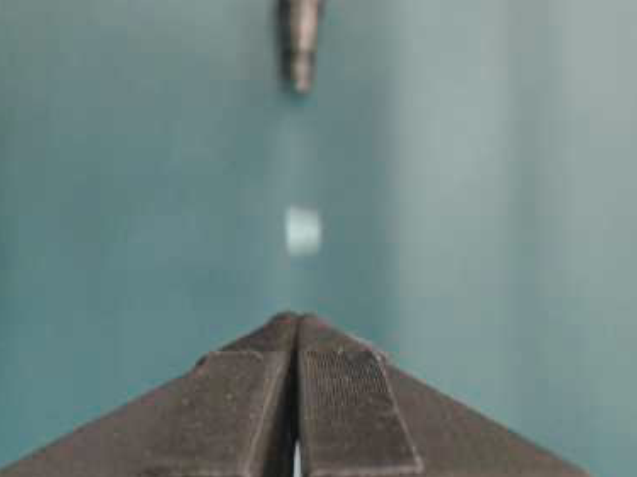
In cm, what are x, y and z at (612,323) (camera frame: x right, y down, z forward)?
(8.8, 2.5, 32.2)

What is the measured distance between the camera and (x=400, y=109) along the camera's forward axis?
0.35 m

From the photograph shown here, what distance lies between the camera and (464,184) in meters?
0.34

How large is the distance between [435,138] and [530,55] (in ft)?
0.16

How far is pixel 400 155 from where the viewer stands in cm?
34.2

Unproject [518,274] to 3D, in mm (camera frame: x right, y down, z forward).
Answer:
(61, 11, 328)

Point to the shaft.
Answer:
(298, 14)

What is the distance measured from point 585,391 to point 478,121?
0.315 ft

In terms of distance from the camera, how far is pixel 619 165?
1.143 feet

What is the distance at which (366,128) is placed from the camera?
0.34 metres

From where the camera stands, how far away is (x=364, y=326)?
1.023 ft

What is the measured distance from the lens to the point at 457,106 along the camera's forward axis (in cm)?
35.4

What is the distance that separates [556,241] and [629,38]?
0.09 meters

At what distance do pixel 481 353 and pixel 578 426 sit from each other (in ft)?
0.11

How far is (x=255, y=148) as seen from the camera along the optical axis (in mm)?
336
